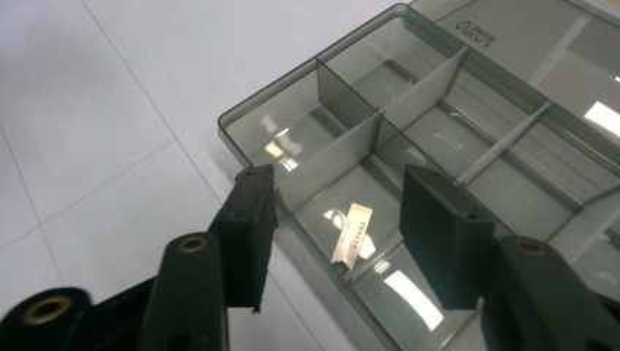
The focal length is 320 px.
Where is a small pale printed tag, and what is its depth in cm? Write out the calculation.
Pixel: (351, 233)
Edge pixels: (342, 265), (361, 205)
Span in the image = sqrt((361 - 342)^2 + (265 - 205)^2) = 63 px
Real span: about 3.3 cm
Distance from the camera = focal length * real span / span in the image = 320 * 3.3 / 63 = 16.8 cm
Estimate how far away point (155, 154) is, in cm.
20.2
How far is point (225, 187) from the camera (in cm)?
18.8
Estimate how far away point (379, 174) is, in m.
0.183
